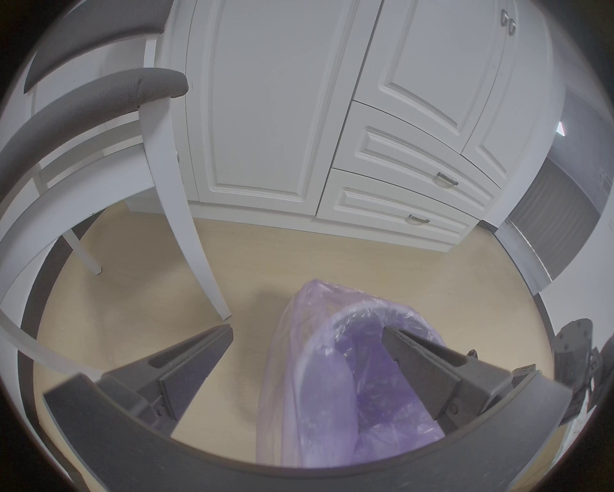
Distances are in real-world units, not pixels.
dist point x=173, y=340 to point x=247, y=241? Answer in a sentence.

Point x=173, y=340 and point x=247, y=241 sit about 36.0 cm from each other.

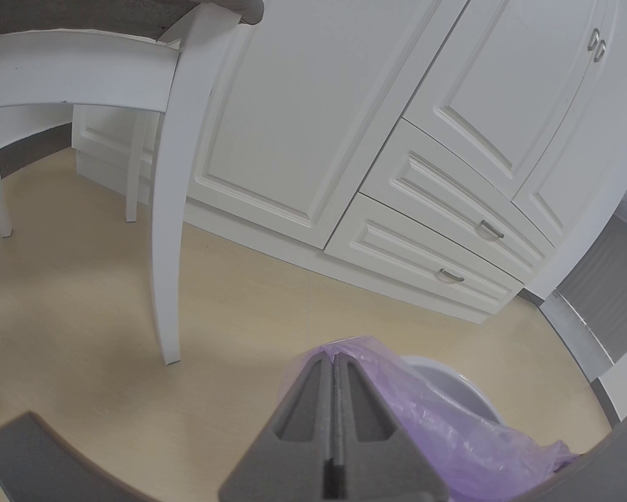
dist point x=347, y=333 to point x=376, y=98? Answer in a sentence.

Point x=347, y=333 and point x=376, y=98 sit about 50.8 cm from each other.

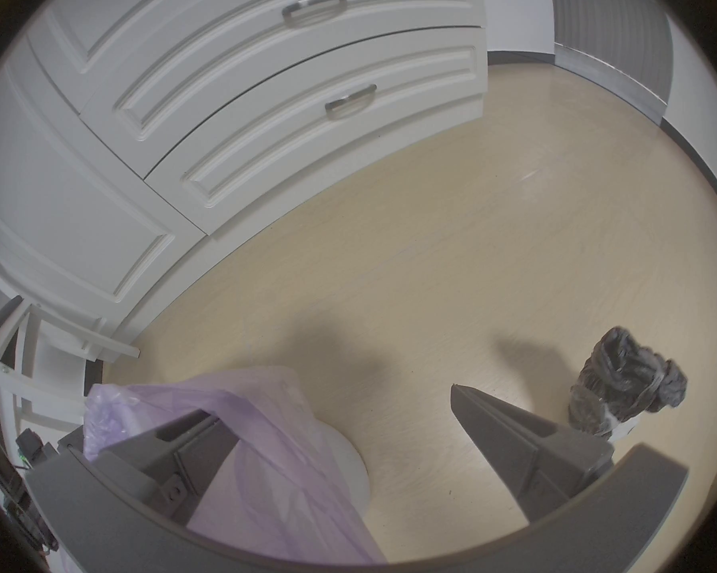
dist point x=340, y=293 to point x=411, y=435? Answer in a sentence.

Point x=340, y=293 and point x=411, y=435 sit about 22.5 cm from each other.

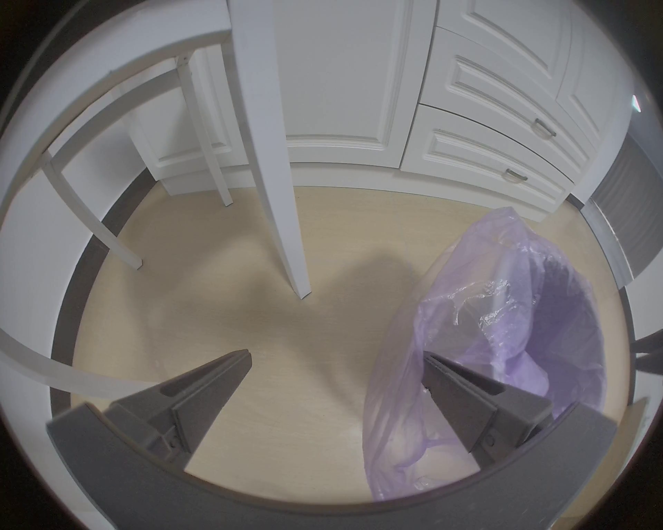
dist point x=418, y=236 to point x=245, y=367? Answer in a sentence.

Point x=418, y=236 and point x=245, y=367 sit about 44.8 cm from each other.

